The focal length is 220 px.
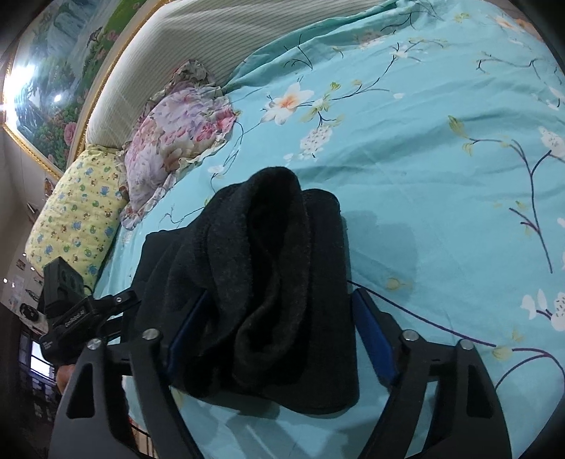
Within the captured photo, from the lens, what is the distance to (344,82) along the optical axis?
0.781 ft

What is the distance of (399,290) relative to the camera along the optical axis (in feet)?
0.326

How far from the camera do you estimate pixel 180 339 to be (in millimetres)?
70

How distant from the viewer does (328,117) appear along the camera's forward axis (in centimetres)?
22.7

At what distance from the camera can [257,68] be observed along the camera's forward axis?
37.7 centimetres

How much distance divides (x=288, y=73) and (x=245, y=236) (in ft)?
1.379

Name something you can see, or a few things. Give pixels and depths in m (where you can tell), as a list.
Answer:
- striped headboard [212,42]
- framed painting [46,88]
- yellow pillow [78,219]
- flowered pillow [177,141]: 0.423 m
- pants [268,282]: 0.101 m

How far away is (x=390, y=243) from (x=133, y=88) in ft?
2.288

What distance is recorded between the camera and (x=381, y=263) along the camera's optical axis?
0.114 meters

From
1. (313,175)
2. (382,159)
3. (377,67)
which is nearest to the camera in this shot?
(382,159)

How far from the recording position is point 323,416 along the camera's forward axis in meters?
0.086

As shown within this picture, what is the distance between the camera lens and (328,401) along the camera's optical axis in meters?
0.078

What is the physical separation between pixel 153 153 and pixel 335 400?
1.884 ft

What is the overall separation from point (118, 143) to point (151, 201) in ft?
1.055

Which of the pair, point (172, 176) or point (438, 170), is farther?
point (172, 176)

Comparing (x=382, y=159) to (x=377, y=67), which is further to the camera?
(x=377, y=67)

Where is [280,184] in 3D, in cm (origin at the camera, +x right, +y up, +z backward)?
(0.0, 2.5, -11.2)

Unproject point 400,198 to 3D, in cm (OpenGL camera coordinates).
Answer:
(7.7, 2.2, -12.4)
